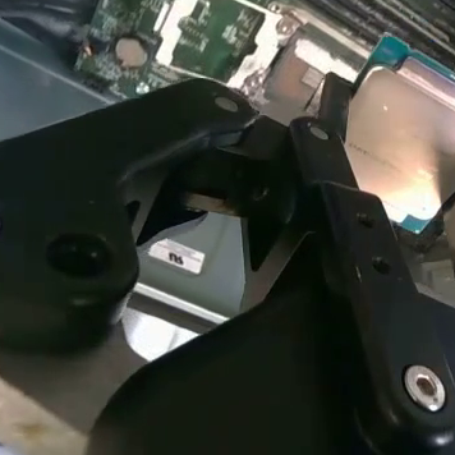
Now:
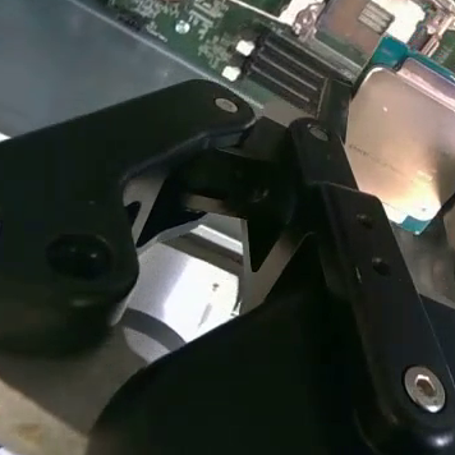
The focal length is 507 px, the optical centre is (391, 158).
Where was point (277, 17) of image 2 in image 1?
[227, 81]
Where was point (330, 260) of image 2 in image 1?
on the gripper
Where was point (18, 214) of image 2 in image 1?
on the gripper
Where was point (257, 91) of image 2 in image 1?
hidden
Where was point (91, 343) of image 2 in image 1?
on the gripper
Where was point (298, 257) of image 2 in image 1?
on the gripper
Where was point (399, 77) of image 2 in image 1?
moved
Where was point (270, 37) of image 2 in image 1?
hidden
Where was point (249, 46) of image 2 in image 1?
hidden
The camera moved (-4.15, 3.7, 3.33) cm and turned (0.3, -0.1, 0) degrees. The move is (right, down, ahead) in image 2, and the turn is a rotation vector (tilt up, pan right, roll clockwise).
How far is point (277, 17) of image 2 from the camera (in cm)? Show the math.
Same point in image 1: (227, 81)
Lens distortion: small
Without the rotation = (227, 81) rotated by (-0.3, 0.1, 0) degrees = (228, 84)
Parallax in y = 84 - 17 = 67 px
Pixels from centre = 84 - 158 = -74 px
Depth = (focal length * move down - pixels from centre * move ahead) / parallax = (507 * 3.7 - (-74) * 3.33) / 67 = (1875.9 - (-246.42)) / 67 = 2122.32 / 67 = 31.7 cm
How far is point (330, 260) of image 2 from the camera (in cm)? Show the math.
Same point in image 1: it moves with the camera, so can't triangulate
Estimated depth ≈ 7.9 cm
